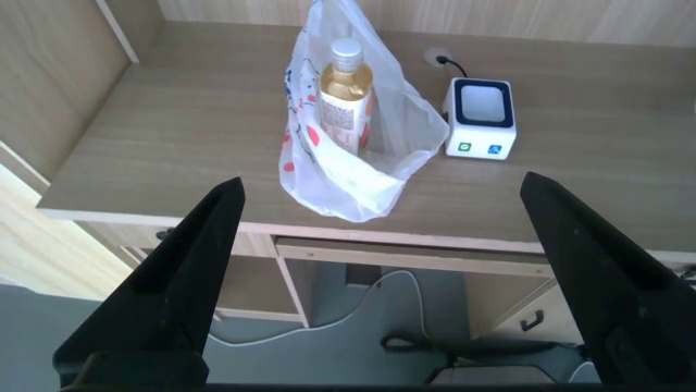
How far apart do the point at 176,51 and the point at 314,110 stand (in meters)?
0.421

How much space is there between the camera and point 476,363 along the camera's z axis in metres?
1.029

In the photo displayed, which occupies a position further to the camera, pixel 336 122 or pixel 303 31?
pixel 303 31

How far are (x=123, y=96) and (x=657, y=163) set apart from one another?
858mm

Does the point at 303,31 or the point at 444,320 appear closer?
the point at 303,31

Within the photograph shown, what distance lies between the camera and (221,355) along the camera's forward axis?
1.037 metres

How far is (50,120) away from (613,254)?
67.8cm

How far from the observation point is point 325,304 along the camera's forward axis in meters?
1.119

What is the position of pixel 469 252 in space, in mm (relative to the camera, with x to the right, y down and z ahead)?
(192, 72, 553)

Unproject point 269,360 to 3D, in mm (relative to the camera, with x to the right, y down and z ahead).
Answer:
(-205, 437, 1028)

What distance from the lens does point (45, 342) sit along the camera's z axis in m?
1.079

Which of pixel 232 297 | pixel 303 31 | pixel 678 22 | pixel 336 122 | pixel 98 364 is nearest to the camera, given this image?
pixel 98 364

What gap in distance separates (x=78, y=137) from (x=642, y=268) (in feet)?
2.342

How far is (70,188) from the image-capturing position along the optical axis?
20.28 inches

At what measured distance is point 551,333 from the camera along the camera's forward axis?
89.0 cm

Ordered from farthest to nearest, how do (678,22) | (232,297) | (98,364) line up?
(232,297) > (678,22) > (98,364)

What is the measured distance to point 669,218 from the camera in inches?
19.29

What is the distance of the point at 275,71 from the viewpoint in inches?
26.03

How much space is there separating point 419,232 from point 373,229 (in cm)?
6.0

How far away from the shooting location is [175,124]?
1.912ft

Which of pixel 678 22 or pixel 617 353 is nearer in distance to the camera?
pixel 617 353

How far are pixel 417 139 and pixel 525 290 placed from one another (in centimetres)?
43.6

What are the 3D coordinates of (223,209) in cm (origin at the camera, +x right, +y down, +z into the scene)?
(-3.6, 0.2, 11.0)
